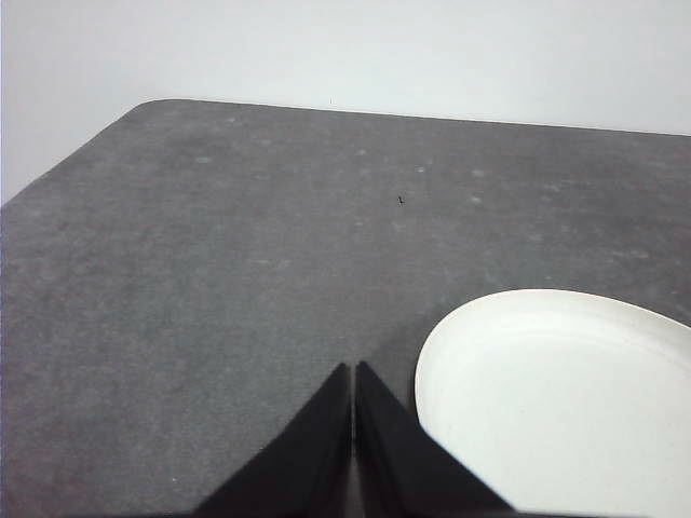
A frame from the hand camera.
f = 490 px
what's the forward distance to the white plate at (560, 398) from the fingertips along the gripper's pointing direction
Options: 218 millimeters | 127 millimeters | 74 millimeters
127 millimeters
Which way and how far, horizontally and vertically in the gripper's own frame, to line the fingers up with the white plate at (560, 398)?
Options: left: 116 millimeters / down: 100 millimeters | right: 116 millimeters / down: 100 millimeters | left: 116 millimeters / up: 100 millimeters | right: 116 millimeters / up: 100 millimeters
right: 116 millimeters / down: 100 millimeters
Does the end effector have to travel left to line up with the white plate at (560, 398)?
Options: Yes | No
No
